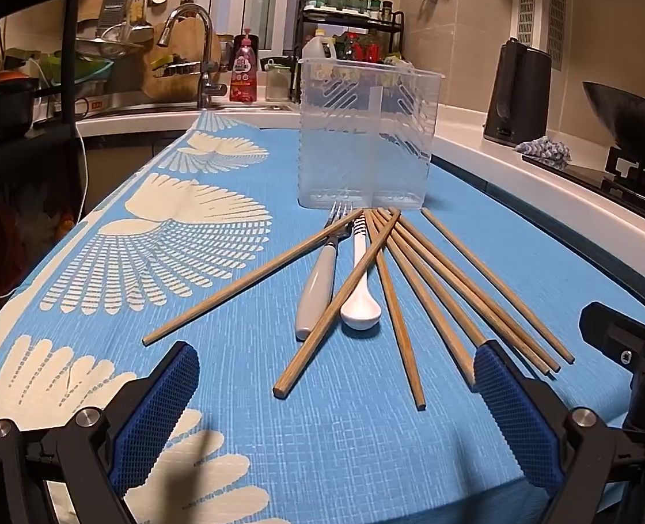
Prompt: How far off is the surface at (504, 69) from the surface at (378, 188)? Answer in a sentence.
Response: In the real scene, the surface at (378, 188) and the surface at (504, 69) are separated by 517mm, point to point.

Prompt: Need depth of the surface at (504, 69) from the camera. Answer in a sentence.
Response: The camera is separated from the surface at (504, 69) by 600mm.

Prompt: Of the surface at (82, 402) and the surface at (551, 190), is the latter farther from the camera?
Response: yes

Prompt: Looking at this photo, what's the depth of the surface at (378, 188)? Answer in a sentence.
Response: Along the camera's viewing axis, the surface at (378, 188) is 371mm out.

